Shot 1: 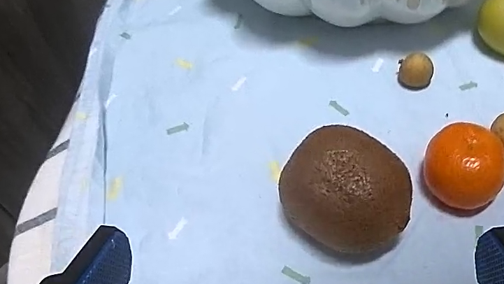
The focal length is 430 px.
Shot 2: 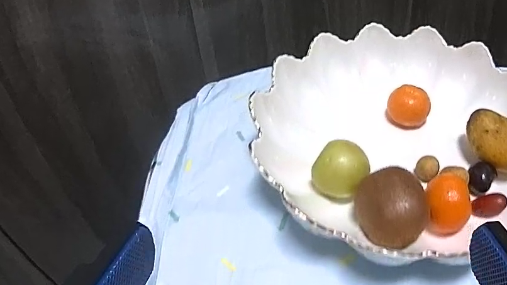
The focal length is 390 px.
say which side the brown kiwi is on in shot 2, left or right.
right
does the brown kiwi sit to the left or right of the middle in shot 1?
right
